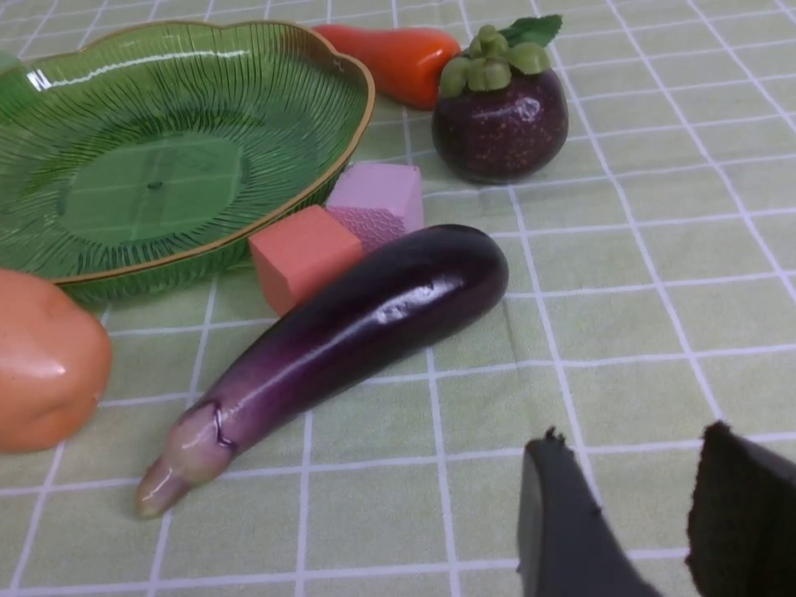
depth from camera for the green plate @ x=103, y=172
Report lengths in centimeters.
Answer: Roughly 43.4 cm
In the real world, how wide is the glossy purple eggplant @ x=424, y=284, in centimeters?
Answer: Roughly 3.4 cm
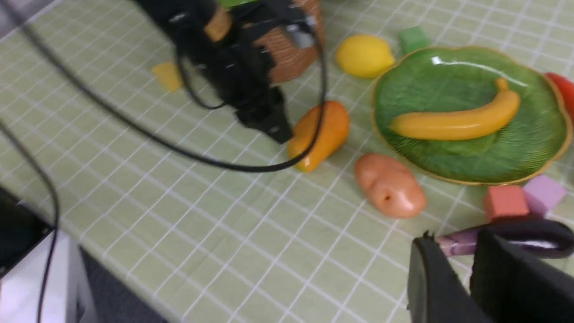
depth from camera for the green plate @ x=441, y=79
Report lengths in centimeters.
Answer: Roughly 61.7 cm
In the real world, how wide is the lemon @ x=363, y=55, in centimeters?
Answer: Roughly 8.8 cm
